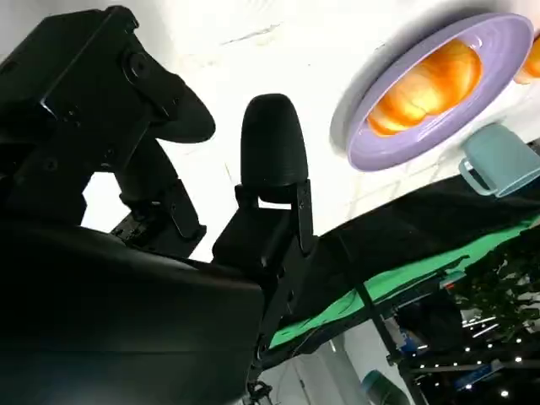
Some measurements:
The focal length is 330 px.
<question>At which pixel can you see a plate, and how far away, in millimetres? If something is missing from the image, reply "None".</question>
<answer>(498, 51), 319 millimeters</answer>
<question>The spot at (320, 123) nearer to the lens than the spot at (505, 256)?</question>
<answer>yes</answer>
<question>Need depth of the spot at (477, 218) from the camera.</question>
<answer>The spot at (477, 218) is at a depth of 913 millimeters.</answer>
